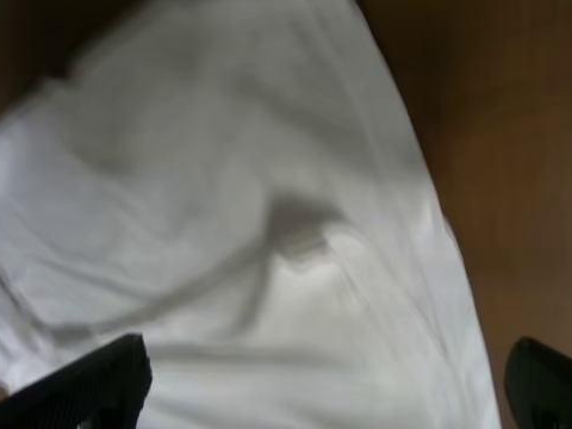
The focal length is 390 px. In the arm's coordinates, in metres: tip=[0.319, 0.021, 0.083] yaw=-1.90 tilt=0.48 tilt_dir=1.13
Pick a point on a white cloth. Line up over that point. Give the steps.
White cloth: at (194, 201)
Where the gripper would land: (425, 223)
Error right in the image ≈ -0.144 m
Error up in the image ≈ -0.015 m, after correcting for the viewing angle (in raw pixels, the point is above the landing spot)
Image right, in the arm's axes = (cos(yaw), sin(yaw)) = (cos(-1.90), sin(-1.90)) = (-0.323, -0.946)
Image up, in the arm's axes = (-sin(yaw), cos(yaw)) = (0.946, -0.323)
Move = error right * image right + error up * image up = -0.144 * (-0.323, -0.946) + (-0.015) * (0.946, -0.323) = (0.032, 0.141) m
Target = tip + move = (0.319, 0.021) + (0.032, 0.141) = (0.351, 0.162) m
Length of the move = sqrt(0.032^2 + 0.141^2) = 0.145 m
Lined up already (within 0.02 m)? 0.145 >= 0.02, so no
